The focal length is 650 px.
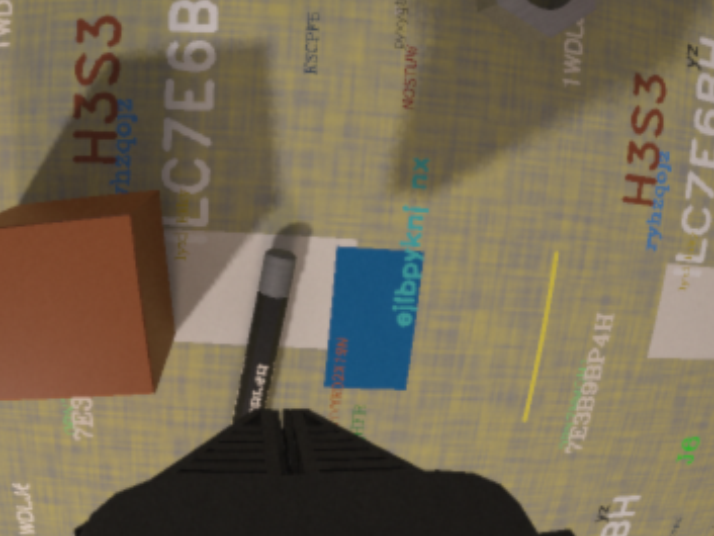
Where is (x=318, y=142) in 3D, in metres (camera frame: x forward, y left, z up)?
(0.186, 0.011, 0.037)

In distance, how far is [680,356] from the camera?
0.225 m

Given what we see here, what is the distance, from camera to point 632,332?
21.9 cm

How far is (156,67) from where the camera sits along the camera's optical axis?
0.174 metres

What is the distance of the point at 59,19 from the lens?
0.541 ft

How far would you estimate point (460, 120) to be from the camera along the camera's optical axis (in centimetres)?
19.1

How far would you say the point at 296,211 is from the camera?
190 millimetres

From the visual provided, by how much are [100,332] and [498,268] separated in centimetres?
12.3

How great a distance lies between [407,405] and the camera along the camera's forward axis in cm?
21.1

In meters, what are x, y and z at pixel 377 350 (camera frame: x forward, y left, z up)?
(0.205, -0.007, -0.026)

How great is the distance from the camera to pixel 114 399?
19.5 cm
